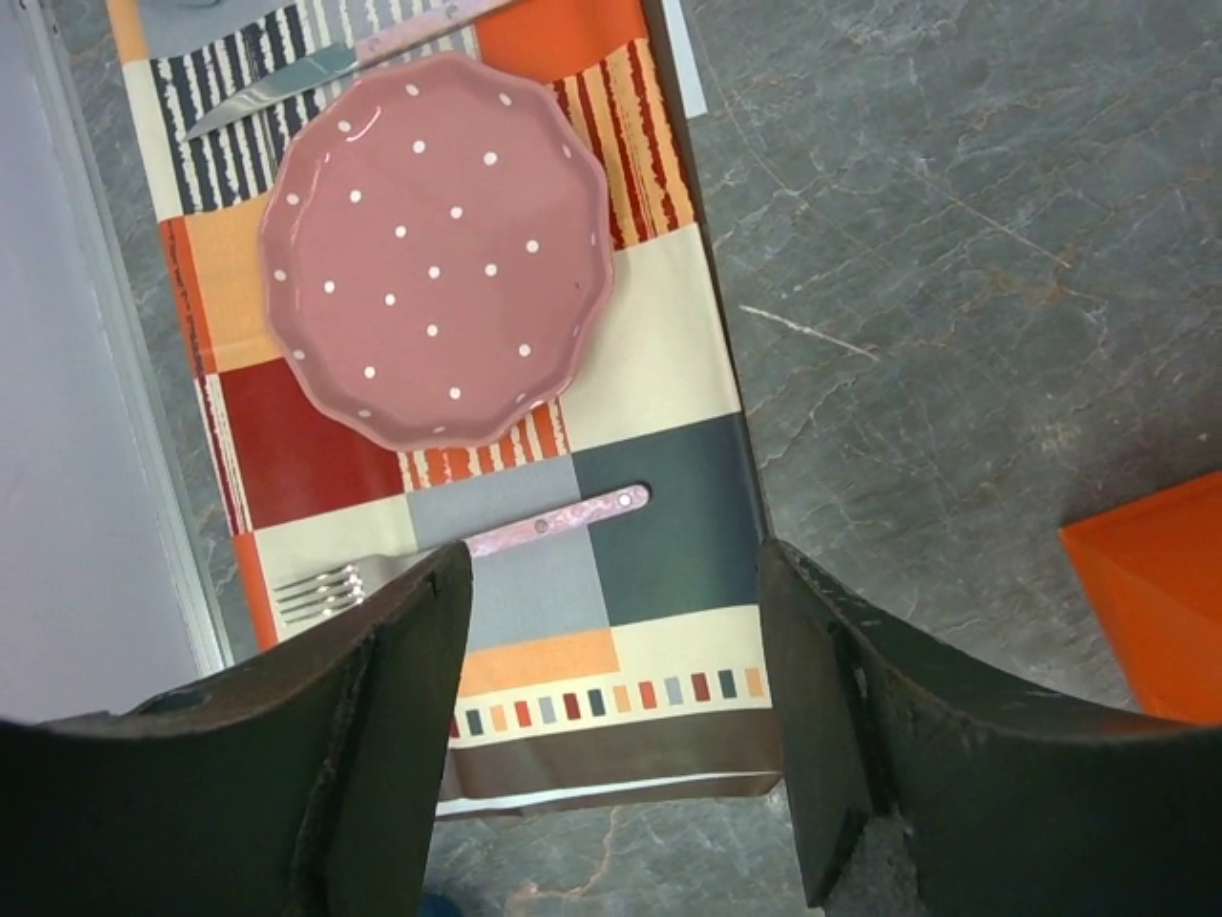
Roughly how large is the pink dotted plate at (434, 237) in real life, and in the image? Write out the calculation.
True size ≈ 19.3 cm
Edges: (421, 61), (453, 444)
Size in the image = √((453 − 421)² + (444 − 61)²) = 384 px
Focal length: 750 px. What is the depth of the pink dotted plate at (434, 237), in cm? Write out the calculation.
Distance = focal length × true size / size in the image = 750 × 19.3 / 384 = 37.7 cm
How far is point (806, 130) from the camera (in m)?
0.35
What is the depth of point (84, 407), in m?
0.49
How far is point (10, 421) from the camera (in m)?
0.44
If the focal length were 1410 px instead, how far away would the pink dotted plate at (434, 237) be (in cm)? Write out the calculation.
Distance = focal length × true size / size in the image = 1410 × 19.3 / 384 = 70.9 cm
